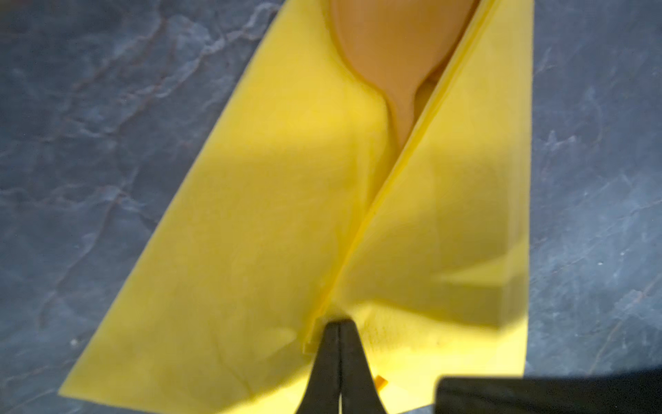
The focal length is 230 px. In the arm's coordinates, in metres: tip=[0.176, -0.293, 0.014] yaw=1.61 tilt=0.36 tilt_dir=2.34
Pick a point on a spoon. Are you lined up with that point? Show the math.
Spoon: pixel (390, 47)
Spot straight below the gripper: (333, 338)
Error right in the image ≈ 0.018 m
Error up in the image ≈ 0.098 m
Image right, in the arm's axes = (cos(yaw), sin(yaw)) = (cos(1.61), sin(1.61)) = (-0.039, 0.999)
Image up, in the arm's axes = (-sin(yaw), cos(yaw)) = (-0.999, -0.039)
Move = error right · image right + error up · image up = 0.018 · (-0.039, 0.999) + 0.098 · (-0.999, -0.039) = (-0.099, 0.014) m
Goal = tip + move = (0.176, -0.293) + (-0.099, 0.014) = (0.077, -0.279) m
Distance to move = √((-0.099)² + 0.014²) = 0.100 m
Lined up (within 0.02 m)? 0.100 ≥ 0.02, so no
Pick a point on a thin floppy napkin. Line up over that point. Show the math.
Thin floppy napkin: pixel (251, 233)
Spot straight below the gripper: (333, 338)
Error right in the image ≈ -0.028 m
Error up in the image ≈ 0.044 m
Image right, in the arm's axes = (cos(yaw), sin(yaw)) = (cos(1.61), sin(1.61)) = (-0.039, 0.999)
Image up, in the arm's axes = (-sin(yaw), cos(yaw)) = (-0.999, -0.039)
Move = error right · image right + error up · image up = -0.028 · (-0.039, 0.999) + 0.044 · (-0.999, -0.039) = (-0.043, -0.030) m
Goal = tip + move = (0.176, -0.293) + (-0.043, -0.030) = (0.133, -0.323) m
Distance to move = √((-0.043)² + (-0.030)²) = 0.052 m
Lined up before the move (within 0.02 m)? 0.052 ≥ 0.02, so no
